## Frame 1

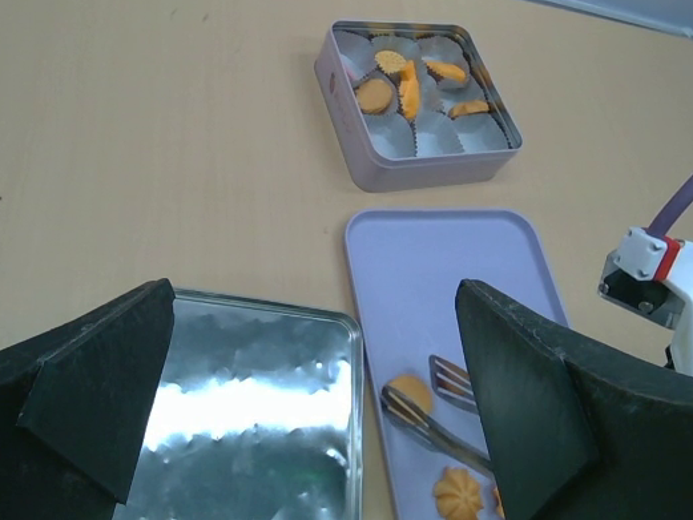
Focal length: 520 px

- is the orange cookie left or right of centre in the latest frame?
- right
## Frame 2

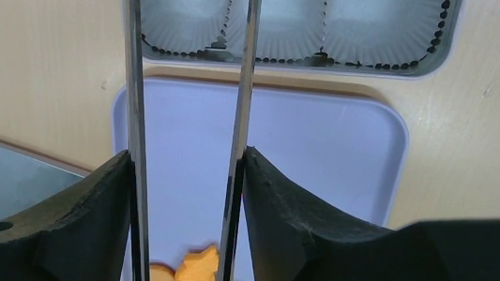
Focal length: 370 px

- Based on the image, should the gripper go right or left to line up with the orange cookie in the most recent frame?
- left
